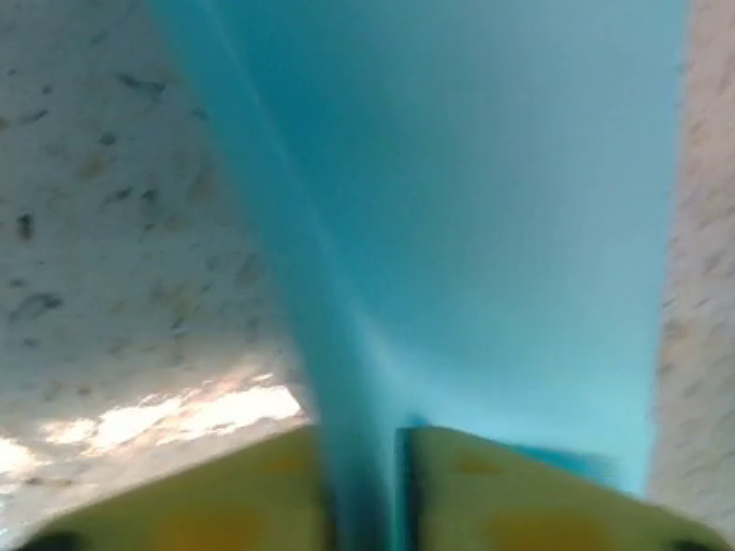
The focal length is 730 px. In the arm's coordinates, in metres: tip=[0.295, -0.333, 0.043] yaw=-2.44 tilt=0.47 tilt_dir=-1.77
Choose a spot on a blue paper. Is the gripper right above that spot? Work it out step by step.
Blue paper: at (477, 84)
Spot straight below the gripper: (306, 362)
Error right in the picture ≈ 0.030 m
Error up in the picture ≈ 0.047 m
Picture right, in the arm's axes = (cos(yaw), sin(yaw)) = (cos(-2.44), sin(-2.44)) = (-0.764, -0.645)
Picture up, in the arm's axes = (-sin(yaw), cos(yaw)) = (0.645, -0.764)
Move = error right × picture right + error up × picture up = 0.030 × (-0.764, -0.645) + 0.047 × (0.645, -0.764) = (0.007, -0.055) m
Goal = tip + move = (0.295, -0.333) + (0.007, -0.055) = (0.302, -0.388) m
Length of the move = √(0.007² + (-0.055)²) = 0.055 m
Lined up (within 0.02 m)? 0.055 ≥ 0.02, so no
